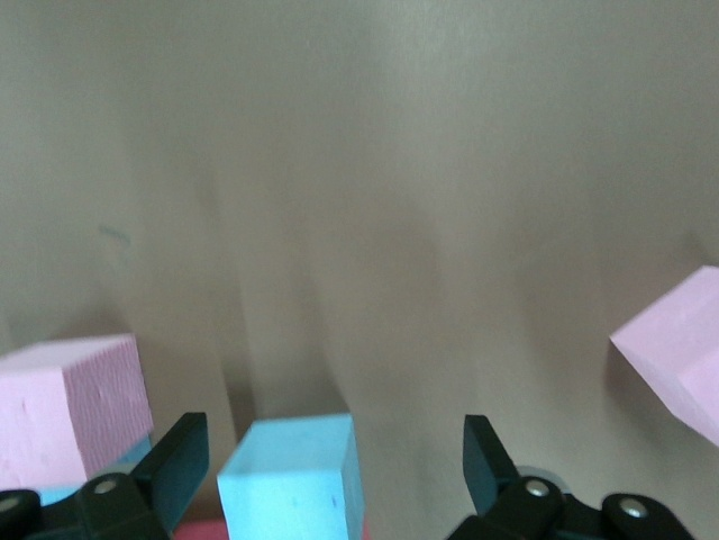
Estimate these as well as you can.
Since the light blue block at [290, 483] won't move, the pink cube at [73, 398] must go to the right in the image to meet it.
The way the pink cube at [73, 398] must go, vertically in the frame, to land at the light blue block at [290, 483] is down.
